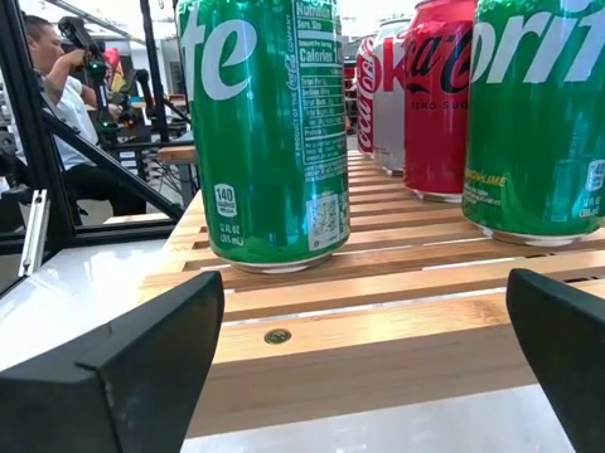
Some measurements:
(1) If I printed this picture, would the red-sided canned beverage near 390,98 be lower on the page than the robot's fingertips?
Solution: No.
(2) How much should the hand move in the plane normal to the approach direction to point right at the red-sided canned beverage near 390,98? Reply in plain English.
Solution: You'd move 3.9 cm to the right and 3.7 cm up.
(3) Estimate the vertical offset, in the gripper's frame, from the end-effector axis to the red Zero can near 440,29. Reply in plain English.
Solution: The up/down move of the end effector in its own frame that lines it up with the red Zero can near 440,29 is 8.1 cm up.
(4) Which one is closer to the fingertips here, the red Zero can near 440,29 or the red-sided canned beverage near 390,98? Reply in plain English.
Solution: The red Zero can.
